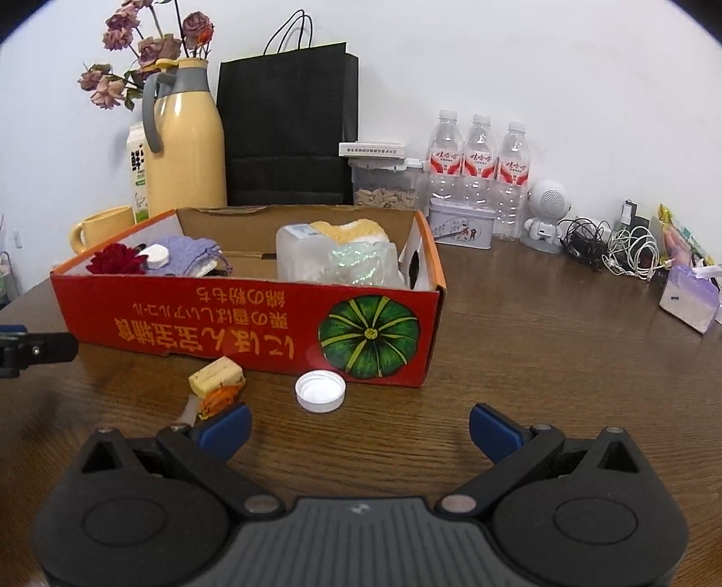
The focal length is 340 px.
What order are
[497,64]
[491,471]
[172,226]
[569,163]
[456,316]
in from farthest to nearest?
[569,163] > [497,64] > [172,226] > [456,316] > [491,471]

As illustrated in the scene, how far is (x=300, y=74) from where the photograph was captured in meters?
0.43

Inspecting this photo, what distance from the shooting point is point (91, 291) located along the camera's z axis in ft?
0.65

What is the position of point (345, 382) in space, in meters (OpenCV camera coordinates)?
(-0.011, 0.037, 0.216)

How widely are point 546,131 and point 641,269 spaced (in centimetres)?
32.0

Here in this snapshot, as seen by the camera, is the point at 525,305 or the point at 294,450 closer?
the point at 294,450

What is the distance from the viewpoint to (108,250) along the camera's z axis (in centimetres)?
21.6

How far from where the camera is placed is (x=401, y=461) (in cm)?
16.4

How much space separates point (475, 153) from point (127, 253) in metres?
0.54

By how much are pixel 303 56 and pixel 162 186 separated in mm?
308

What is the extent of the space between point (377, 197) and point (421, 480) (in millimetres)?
438

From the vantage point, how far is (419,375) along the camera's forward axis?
0.21 meters

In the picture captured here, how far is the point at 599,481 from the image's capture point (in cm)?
5.4

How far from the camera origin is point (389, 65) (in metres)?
0.48

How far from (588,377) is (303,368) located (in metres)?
0.22

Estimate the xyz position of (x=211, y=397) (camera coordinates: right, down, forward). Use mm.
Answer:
(-89, 42, 182)

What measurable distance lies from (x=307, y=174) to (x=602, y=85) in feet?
2.02

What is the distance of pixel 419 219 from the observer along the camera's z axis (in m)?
0.34

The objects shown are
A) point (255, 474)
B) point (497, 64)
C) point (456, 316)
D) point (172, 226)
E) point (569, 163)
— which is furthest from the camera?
point (569, 163)

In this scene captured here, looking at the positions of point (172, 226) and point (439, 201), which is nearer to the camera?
point (172, 226)

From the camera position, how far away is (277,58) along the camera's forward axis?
42.1cm

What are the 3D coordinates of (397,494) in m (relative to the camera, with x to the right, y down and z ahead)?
(0.017, 0.081, 0.146)

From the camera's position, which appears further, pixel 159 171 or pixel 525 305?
pixel 159 171
